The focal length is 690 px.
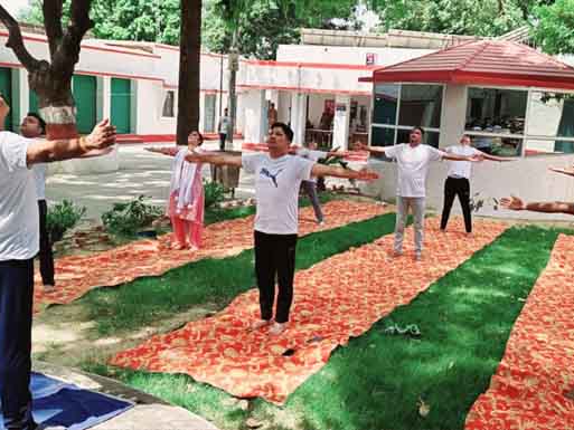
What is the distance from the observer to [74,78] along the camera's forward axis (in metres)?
27.9

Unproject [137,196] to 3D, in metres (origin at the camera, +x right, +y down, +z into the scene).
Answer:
(-3.35, -0.43, 15.64)

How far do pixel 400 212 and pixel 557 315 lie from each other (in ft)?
9.79

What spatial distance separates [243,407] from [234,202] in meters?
9.89

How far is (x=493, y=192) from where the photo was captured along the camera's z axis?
48.7ft

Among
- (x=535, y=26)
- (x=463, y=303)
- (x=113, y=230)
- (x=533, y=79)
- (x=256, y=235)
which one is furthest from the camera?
(x=535, y=26)

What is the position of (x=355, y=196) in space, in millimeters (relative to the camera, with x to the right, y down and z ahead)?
(1655, -461, 16551)

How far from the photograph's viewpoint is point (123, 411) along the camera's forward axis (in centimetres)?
432

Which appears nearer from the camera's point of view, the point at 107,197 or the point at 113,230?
the point at 113,230

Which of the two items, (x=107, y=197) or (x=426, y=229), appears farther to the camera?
(x=107, y=197)

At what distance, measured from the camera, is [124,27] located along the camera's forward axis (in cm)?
4315

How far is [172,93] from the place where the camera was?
3399 centimetres

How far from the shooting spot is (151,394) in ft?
15.6

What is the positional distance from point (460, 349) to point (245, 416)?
2309 mm

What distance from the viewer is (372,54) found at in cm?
2916

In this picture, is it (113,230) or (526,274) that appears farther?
(113,230)

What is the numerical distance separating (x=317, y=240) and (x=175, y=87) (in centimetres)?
2420

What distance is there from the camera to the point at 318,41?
3168 cm

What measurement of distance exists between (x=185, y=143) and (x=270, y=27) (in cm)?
3248

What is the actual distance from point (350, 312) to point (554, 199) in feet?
31.2

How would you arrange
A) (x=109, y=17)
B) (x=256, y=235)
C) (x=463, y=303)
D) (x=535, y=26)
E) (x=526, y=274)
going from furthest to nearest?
(x=109, y=17)
(x=535, y=26)
(x=526, y=274)
(x=463, y=303)
(x=256, y=235)

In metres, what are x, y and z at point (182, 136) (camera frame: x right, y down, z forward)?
(-1.94, -1.46, 12.98)

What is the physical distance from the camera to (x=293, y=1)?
48.2ft
